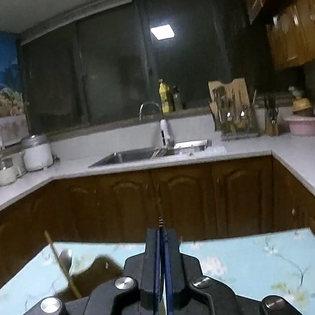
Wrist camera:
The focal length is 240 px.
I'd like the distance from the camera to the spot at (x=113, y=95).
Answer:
about 209.9 cm
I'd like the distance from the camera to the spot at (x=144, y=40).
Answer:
about 193.6 cm
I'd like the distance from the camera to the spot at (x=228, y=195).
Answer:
about 133.8 cm
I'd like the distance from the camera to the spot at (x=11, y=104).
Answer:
about 201.6 cm
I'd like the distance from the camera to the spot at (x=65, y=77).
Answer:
about 215.5 cm
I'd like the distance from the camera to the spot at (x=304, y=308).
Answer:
about 28.9 cm
